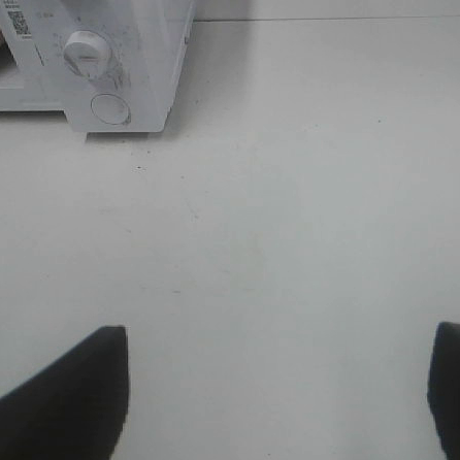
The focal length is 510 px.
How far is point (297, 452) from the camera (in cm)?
33.4
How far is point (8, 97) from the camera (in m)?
0.493
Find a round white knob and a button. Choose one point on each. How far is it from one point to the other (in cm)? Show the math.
Round white knob: pixel (88, 52), depth ≈ 43.5 cm
Button: pixel (110, 108), depth ≈ 49.9 cm
Difference in the image plane ≈ 3.2 cm
Depth difference = 49.9 − 43.5 = 6.4 cm
Distance = √(difference in the image plane² + depth difference²) = √(3.2² + 6.4²) = 7.2 cm
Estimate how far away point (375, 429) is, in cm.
34.2
